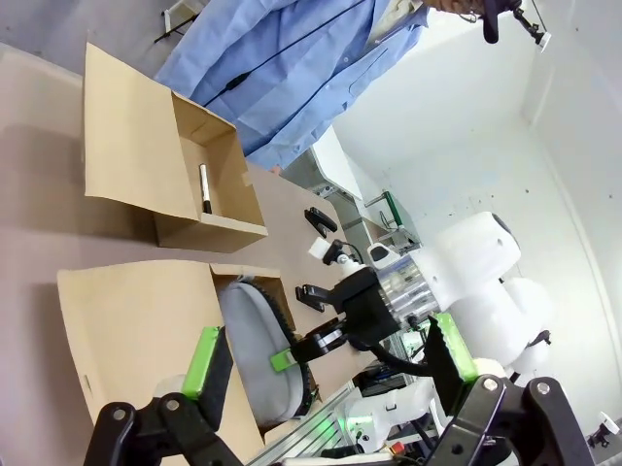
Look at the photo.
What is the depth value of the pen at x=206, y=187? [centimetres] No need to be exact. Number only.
62
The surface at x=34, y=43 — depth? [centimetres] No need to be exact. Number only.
109
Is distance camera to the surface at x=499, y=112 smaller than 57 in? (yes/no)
No
